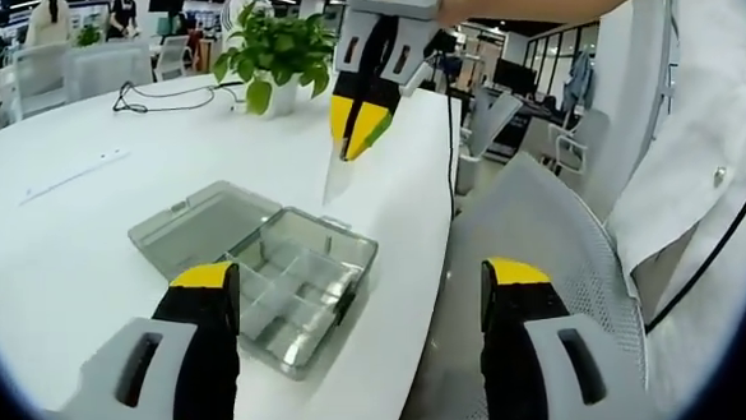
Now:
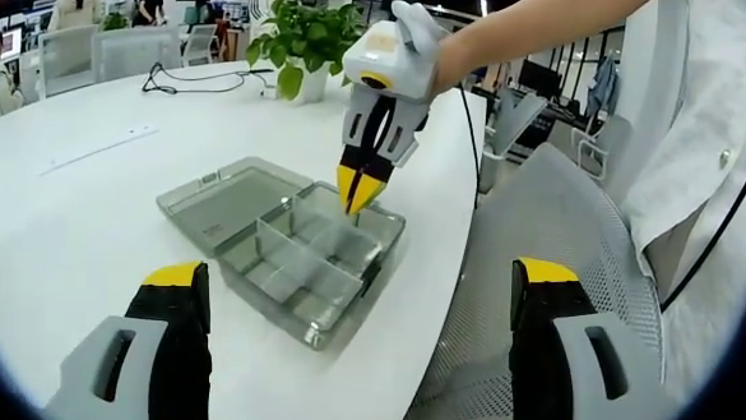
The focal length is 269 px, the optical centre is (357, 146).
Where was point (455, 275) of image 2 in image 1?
[434, 294]
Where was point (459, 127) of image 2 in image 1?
[434, 132]
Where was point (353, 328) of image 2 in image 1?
[331, 357]
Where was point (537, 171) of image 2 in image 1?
[517, 183]
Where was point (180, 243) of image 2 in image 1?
[153, 277]
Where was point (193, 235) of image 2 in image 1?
[165, 269]
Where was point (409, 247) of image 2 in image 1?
[384, 270]
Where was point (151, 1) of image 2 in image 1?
[123, 13]
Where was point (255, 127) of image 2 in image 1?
[225, 146]
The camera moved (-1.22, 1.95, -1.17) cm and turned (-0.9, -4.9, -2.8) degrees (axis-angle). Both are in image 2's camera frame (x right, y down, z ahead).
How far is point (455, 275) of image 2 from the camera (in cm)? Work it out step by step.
In image 1: (434, 294)
Lens distortion: too large to triangulate
Depth by eye ≈ 26.8 cm
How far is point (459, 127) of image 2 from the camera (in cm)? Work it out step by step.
In image 1: (434, 132)
Lens distortion: small
With the camera's turn undone = (434, 132) rotated by (0.9, 4.9, 2.8) degrees = (460, 132)
Shift in y = 132 − 127 = 5 px, too small to triangulate
Depth by eye ≈ 83.3 cm
